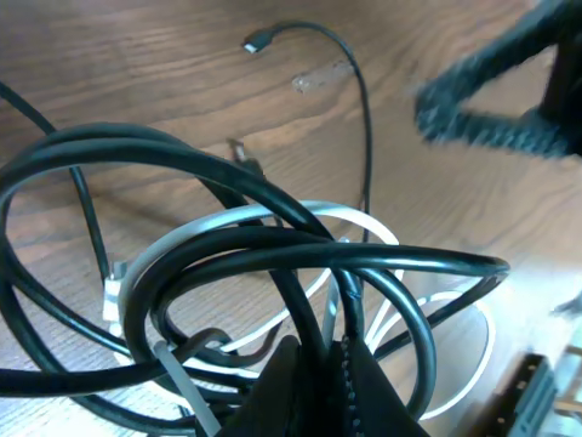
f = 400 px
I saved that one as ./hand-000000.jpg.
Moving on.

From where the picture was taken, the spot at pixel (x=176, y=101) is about 29.0 cm away.
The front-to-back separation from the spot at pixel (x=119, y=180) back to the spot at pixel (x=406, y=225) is 14.2 cm.
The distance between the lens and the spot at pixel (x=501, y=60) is 12.1 cm.
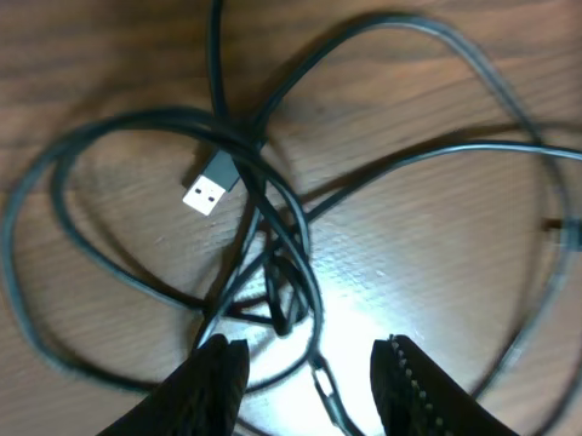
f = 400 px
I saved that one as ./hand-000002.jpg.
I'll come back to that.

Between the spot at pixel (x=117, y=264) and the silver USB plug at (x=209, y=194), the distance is 4.9 cm.
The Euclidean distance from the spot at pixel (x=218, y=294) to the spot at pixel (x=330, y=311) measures 5.2 cm.
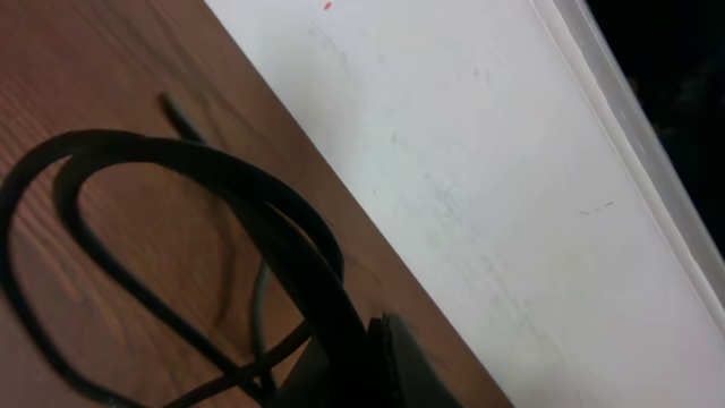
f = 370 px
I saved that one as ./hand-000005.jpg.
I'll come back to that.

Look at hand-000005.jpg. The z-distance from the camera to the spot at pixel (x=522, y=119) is 39.3 cm.
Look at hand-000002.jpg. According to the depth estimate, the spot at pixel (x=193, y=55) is 14.9 cm from the camera.
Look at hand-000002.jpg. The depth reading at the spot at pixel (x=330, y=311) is 18.3 cm.
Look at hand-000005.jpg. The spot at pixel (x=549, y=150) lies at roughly 39.6 cm from the camera.
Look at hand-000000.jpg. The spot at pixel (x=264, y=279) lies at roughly 31.2 cm from the camera.
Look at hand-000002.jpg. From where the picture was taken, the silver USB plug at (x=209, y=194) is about 16.0 cm away.
